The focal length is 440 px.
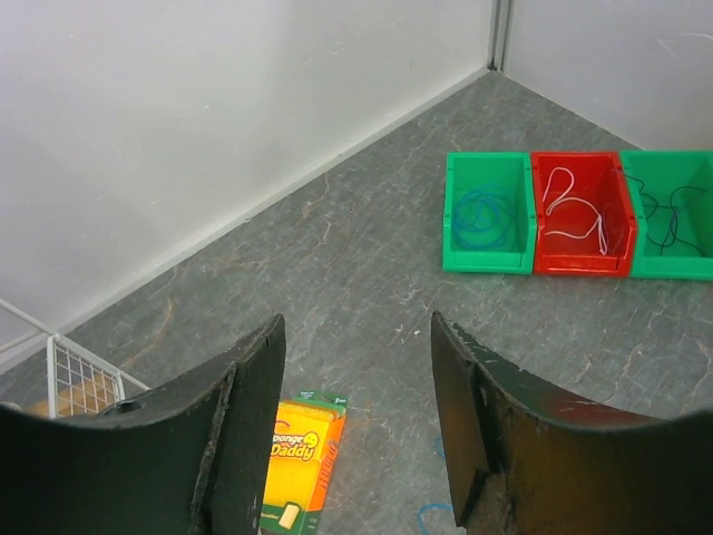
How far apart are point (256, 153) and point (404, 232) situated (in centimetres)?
27.9

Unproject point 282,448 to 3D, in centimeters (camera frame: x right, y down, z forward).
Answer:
(-8.8, 19.5, 47.2)

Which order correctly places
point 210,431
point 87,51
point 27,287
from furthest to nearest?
point 27,287, point 87,51, point 210,431

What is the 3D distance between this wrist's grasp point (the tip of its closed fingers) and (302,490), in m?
0.368

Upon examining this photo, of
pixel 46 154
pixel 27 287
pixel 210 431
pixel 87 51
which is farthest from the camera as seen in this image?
pixel 27 287

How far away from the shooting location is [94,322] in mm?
686

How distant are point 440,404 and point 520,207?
0.551 meters

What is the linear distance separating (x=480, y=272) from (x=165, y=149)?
490 mm

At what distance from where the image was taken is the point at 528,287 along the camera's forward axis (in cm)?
60.9

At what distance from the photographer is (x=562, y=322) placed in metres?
0.574

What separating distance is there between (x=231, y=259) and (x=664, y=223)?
662 millimetres

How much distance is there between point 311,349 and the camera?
606 millimetres

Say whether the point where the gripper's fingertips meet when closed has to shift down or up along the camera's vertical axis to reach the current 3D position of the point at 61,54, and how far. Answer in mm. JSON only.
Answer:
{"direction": "up", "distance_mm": 262}

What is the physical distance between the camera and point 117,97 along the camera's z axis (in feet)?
1.806

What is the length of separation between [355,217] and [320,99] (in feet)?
0.685

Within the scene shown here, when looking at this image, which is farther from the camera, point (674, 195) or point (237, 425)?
point (674, 195)

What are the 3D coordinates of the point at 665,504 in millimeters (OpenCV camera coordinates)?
(28, 22, 41)

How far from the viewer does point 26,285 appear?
631 millimetres

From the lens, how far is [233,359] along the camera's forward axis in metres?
0.104

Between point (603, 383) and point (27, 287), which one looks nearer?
point (603, 383)

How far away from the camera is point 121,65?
531 mm

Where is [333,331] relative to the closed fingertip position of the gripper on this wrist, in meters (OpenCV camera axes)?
(-0.039, 0.069, 0.466)

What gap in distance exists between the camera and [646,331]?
1.810 feet

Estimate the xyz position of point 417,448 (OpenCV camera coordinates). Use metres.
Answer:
(0.064, 0.213, 0.516)

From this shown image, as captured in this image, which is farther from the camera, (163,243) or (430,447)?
(163,243)

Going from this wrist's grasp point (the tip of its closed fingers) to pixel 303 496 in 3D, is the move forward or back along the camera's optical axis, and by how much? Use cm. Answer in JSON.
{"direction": "forward", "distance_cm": 29.4}

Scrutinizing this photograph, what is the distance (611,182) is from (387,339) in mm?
386
